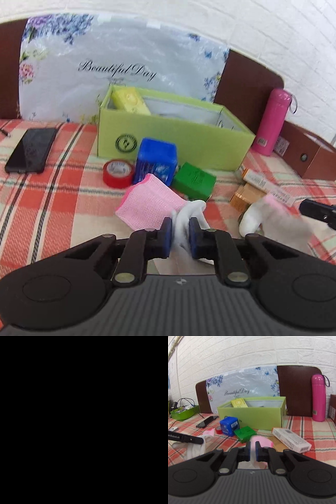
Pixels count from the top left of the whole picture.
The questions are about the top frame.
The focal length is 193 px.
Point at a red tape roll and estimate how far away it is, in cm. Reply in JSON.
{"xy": [118, 172], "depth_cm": 26.3}
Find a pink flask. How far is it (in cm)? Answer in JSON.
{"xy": [271, 122], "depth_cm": 47.7}
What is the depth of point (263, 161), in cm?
48.3
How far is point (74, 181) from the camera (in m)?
0.25
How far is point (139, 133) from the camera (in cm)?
29.1
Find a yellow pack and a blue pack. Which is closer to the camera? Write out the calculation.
Yellow pack: pixel (130, 100), depth ~ 35.3 cm
Blue pack: pixel (156, 160), depth ~ 25.1 cm
Depths: 25.1 < 35.3
Closer: blue pack
